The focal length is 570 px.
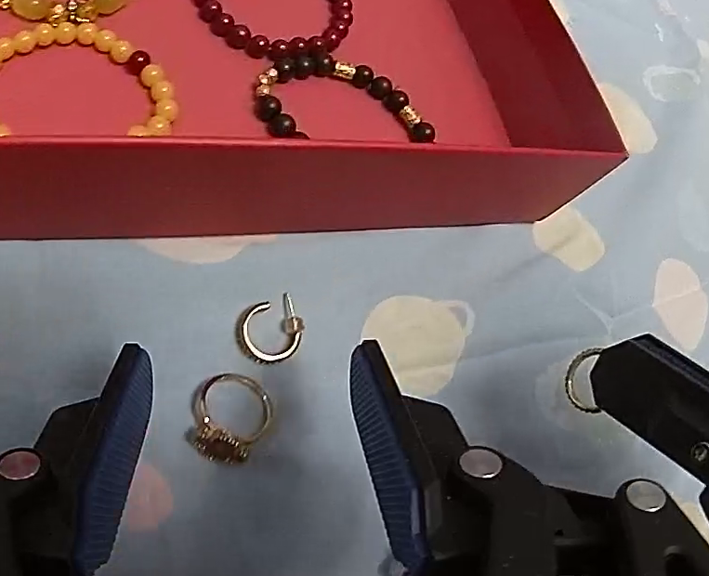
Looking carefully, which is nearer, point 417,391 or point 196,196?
point 196,196

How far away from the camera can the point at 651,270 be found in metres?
0.237

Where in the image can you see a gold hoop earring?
[272, 333]

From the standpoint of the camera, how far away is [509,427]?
7.04 inches

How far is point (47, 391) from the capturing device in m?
0.126

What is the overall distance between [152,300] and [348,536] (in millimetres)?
84

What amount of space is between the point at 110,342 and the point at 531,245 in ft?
0.493

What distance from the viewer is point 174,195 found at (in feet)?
0.424

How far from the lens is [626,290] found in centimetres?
22.5

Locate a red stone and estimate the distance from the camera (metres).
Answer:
[231, 421], 0.144 metres

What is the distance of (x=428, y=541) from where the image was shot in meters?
0.073

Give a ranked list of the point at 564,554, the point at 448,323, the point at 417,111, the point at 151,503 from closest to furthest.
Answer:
the point at 564,554, the point at 151,503, the point at 448,323, the point at 417,111

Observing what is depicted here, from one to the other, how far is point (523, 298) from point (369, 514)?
93 millimetres

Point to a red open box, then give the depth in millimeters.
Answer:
[153,187], 123 millimeters

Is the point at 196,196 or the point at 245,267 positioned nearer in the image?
the point at 196,196

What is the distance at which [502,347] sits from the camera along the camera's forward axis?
0.616 feet

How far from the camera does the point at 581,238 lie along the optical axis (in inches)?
8.76

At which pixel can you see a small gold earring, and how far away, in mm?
(579,381), 142 mm

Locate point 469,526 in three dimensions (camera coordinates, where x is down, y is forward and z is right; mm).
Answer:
(34, 77, 18)

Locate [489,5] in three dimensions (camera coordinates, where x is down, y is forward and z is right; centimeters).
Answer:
(-11.8, 22.0, 6.2)

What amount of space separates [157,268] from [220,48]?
0.086 metres
